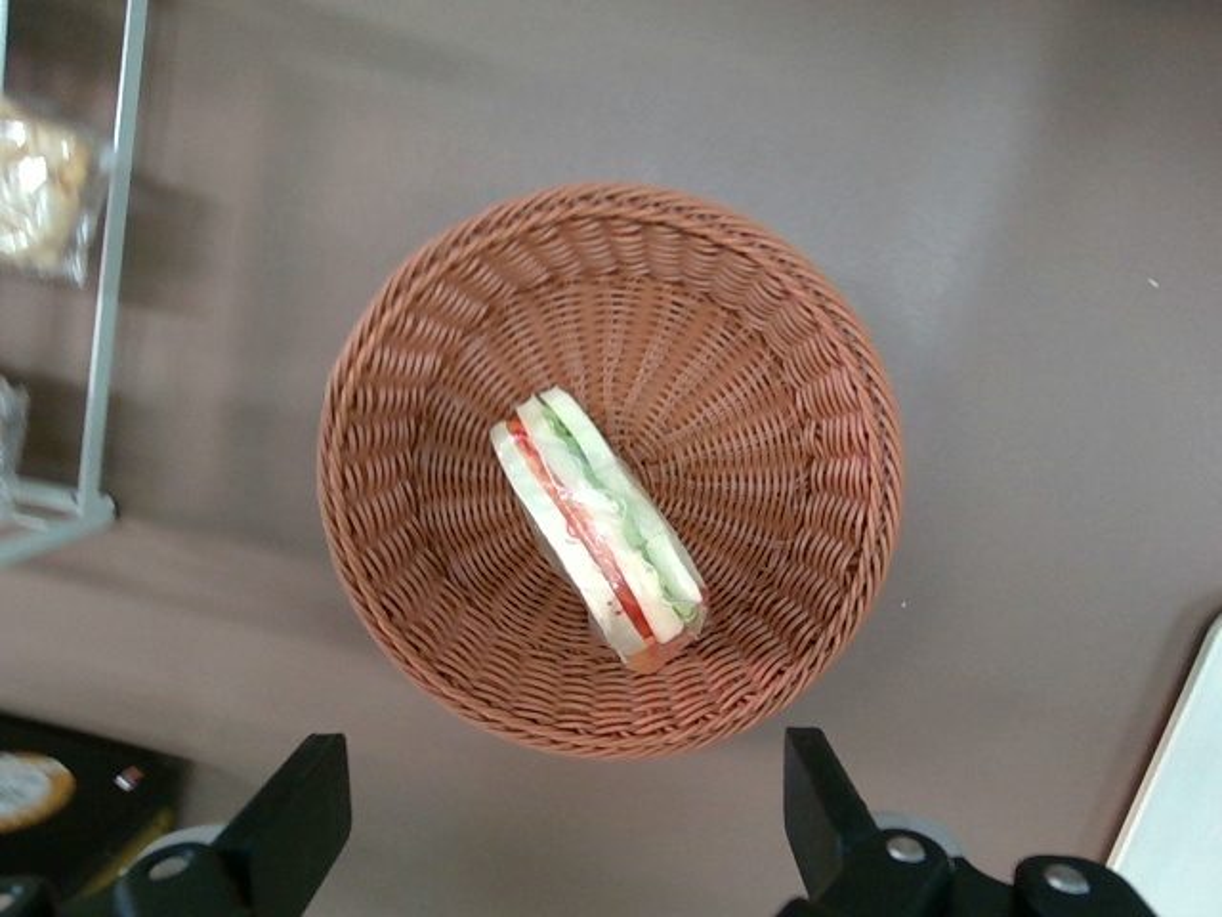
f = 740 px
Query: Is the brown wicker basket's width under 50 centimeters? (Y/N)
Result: Y
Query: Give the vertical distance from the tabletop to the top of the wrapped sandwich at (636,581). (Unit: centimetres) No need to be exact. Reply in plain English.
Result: Its top is 12 centimeters up.
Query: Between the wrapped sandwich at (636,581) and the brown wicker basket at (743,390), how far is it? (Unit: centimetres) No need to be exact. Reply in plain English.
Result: About 14 centimeters, straight-line.
